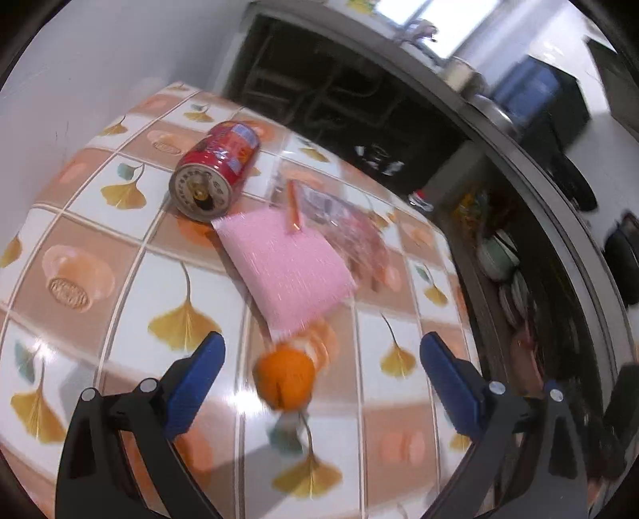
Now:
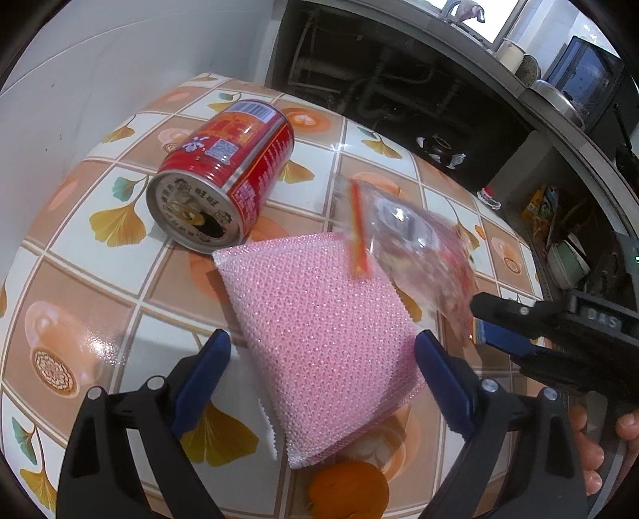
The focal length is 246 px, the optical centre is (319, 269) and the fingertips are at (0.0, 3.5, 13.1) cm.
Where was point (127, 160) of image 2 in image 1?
[125, 151]
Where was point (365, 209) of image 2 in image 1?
[297, 195]
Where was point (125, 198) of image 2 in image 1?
[128, 178]
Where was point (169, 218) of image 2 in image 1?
[180, 194]
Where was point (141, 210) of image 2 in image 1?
[141, 187]
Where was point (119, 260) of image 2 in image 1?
[128, 218]
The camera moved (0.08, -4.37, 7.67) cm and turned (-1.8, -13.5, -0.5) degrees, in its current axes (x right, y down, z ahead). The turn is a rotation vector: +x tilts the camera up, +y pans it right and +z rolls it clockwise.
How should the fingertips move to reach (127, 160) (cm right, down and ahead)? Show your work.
In image 1: (125, 151)
Lens distortion: too large to triangulate
Depth by eye ≈ 14.6 cm
Right of the camera ≈ -16.4 cm
Down from the camera ≈ -9.2 cm
Offset = (right, down, depth) − fingertips = (-16.4, -9.2, 14.6) − (0.0, 3.5, 13.1) = (-16.4, -12.7, 1.5) cm
Between the fingers? no
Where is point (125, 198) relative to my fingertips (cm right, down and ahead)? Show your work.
In image 1: (128, 178)
Lens distortion: too large to triangulate
Depth by eye ≈ 13.1 cm
Right of the camera ≈ -14.0 cm
Down from the camera ≈ -5.1 cm
Offset = (right, down, depth) − fingertips = (-14.0, -5.1, 13.1) − (0.0, 3.5, 13.1) = (-14.0, -8.6, 0.0) cm
Between the fingers? no
